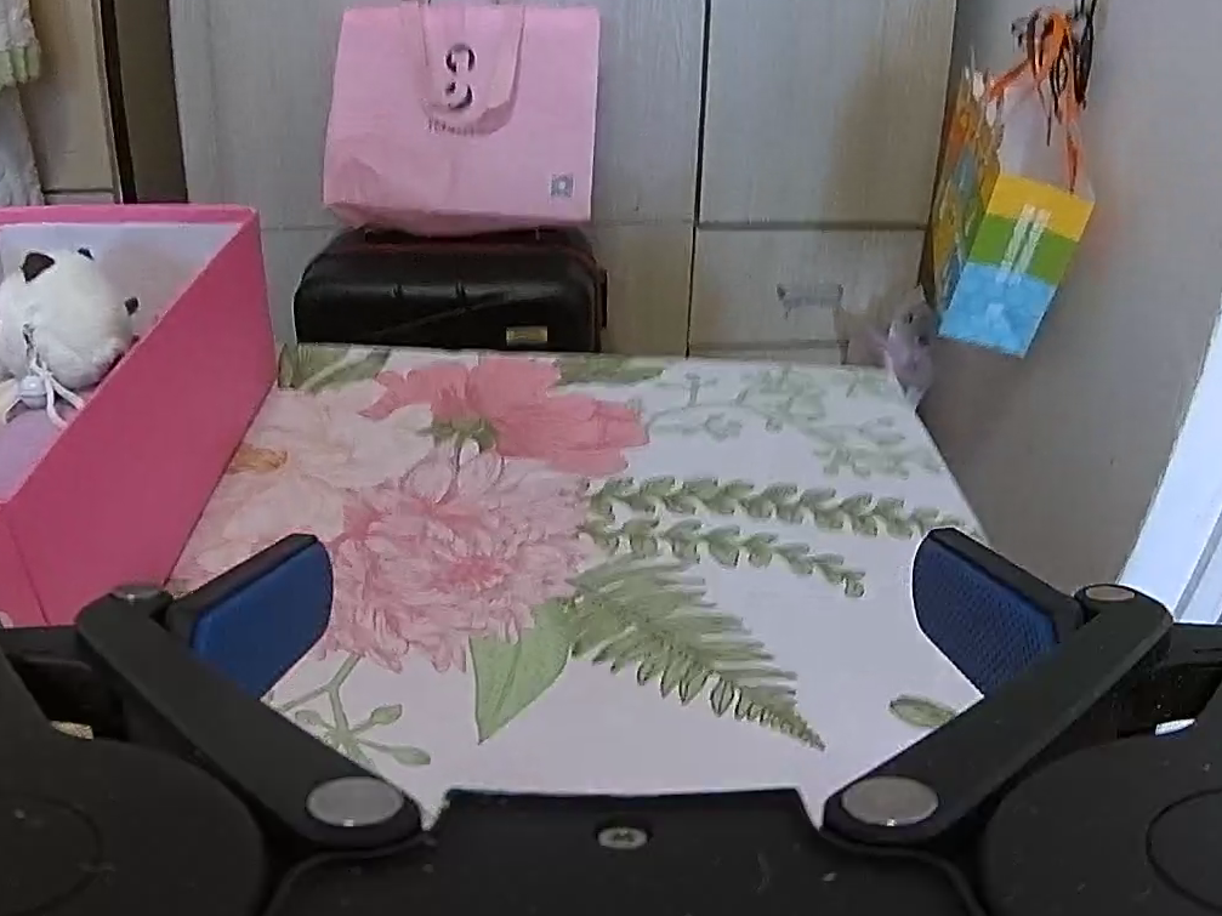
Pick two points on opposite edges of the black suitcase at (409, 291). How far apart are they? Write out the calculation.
True size ≈ 36.0 cm
Edge pixels: (296, 291), (606, 291)
Apparent size = 606 - 296 = 310 px
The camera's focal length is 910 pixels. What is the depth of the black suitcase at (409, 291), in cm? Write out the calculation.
Depth = focal length × true size / apparent size = 910 × 36.0 / 310 = 105.7 cm
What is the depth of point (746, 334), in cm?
131.5
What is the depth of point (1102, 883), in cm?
4.5
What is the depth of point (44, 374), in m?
0.388
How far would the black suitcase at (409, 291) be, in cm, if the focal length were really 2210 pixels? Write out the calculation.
Depth = focal length × true size / apparent size = 2210 × 36.0 / 310 = 256.6 cm
